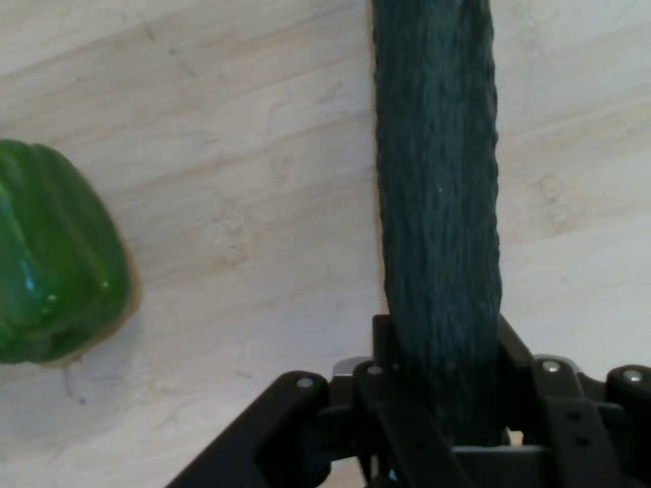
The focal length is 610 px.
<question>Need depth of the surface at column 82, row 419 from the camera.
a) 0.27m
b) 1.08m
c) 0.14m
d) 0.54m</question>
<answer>a) 0.27m</answer>
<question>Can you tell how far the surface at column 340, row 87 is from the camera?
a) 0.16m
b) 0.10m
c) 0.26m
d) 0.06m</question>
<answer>c) 0.26m</answer>
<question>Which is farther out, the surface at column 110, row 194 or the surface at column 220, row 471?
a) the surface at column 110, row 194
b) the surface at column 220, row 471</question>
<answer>a) the surface at column 110, row 194</answer>
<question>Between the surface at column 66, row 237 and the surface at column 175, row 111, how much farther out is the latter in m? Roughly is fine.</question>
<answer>0.04m</answer>
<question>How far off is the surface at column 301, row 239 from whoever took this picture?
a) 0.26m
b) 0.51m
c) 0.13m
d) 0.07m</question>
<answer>a) 0.26m</answer>
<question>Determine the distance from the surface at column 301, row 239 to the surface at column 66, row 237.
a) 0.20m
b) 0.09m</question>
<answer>b) 0.09m</answer>
